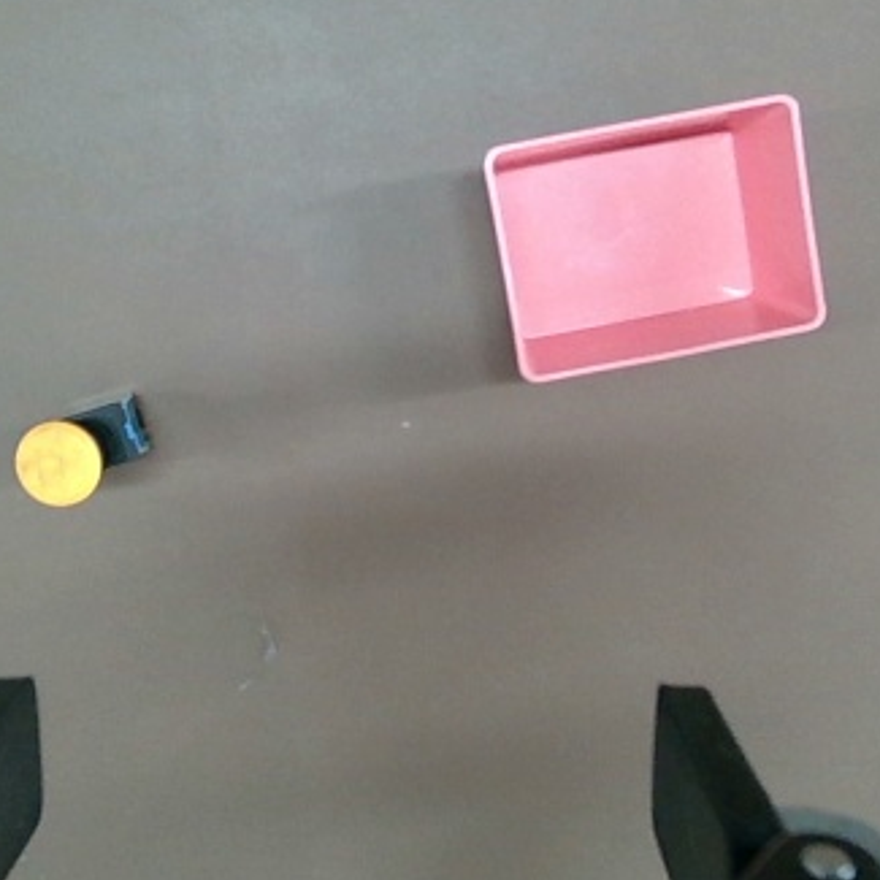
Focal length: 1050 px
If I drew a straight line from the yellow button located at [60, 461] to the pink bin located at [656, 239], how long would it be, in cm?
31.0
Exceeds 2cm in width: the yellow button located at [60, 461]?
Yes.
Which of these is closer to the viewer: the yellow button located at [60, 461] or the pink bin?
yellow button
